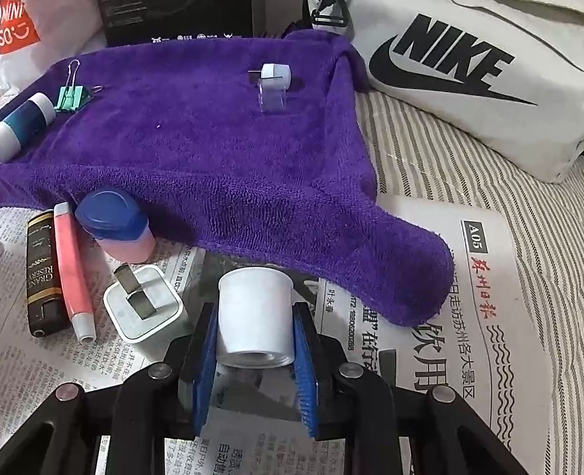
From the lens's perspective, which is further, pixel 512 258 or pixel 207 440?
pixel 512 258

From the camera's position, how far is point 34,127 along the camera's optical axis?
188 mm

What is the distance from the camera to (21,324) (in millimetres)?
108

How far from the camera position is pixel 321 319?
12.8 centimetres

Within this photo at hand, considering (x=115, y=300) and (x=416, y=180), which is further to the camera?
(x=416, y=180)

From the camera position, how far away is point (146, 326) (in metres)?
0.093

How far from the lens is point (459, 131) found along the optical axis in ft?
0.777

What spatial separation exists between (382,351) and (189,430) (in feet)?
0.279

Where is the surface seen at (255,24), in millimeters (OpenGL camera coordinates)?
(-37, 260, -309)

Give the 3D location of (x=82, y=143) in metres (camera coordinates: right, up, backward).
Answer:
(-0.161, 0.074, -0.191)

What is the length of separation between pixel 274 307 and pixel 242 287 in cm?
1.4

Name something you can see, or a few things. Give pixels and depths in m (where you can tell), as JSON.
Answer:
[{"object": "black-and-gold lighter", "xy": [43, 279], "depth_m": 0.115}, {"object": "white charger", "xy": [144, 306], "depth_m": 0.096}, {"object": "small white plug", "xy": [274, 76]}, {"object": "white cup", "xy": [255, 318], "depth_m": 0.101}, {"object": "grey Nike bag", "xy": [474, 38], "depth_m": 0.164}, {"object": "pink tube", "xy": [70, 268], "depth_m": 0.116}]

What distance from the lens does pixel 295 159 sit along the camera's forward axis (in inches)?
7.21

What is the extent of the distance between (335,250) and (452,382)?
7.9cm

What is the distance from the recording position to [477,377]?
4.33 inches

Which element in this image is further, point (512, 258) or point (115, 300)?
point (512, 258)

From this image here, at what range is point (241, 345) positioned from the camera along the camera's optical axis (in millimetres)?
96

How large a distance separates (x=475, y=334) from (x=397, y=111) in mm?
196
